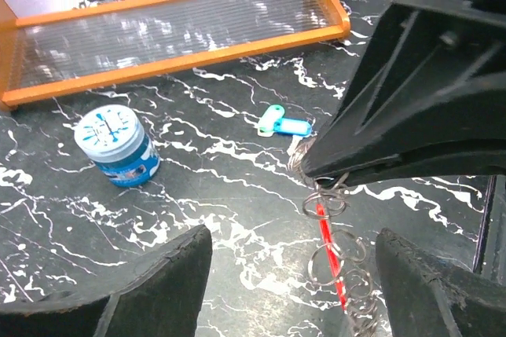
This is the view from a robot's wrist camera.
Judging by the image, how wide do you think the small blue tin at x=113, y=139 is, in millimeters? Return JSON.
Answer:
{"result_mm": 60}
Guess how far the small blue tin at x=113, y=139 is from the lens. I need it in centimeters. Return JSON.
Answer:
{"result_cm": 34.2}
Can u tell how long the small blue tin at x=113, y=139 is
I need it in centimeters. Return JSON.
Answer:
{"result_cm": 9.0}
